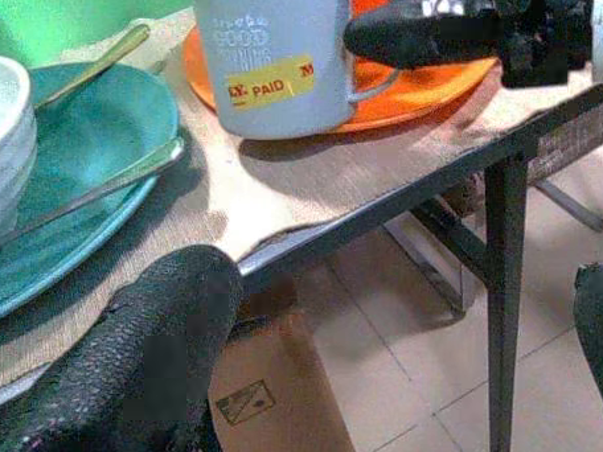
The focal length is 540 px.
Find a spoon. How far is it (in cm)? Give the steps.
Position in the image: (139, 32)
Opposite edges: (55, 101), (148, 26)
Size in pixels = √((148 − 55)² + (101 − 26)²) = 119 px
True size ≈ 7.1 cm
Distance from the camera = focal length × true size ÷ size in pixels = 540 × 7.1 ÷ 119 = 32.2 cm
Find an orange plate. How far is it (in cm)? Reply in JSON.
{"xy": [422, 90], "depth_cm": 30.0}
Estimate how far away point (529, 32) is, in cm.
20.6
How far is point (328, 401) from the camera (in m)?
0.58
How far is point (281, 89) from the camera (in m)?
0.24
